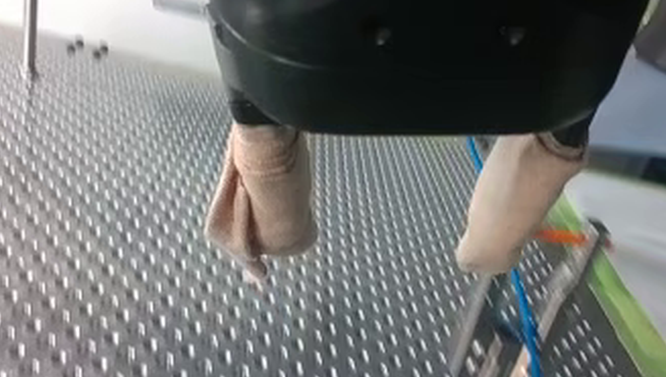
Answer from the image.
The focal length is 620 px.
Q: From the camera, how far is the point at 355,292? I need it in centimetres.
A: Approx. 43.1 centimetres.
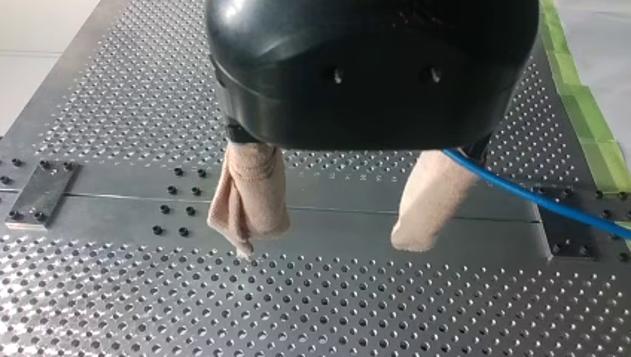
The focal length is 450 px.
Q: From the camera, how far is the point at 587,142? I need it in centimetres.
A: Approx. 62.1 centimetres.
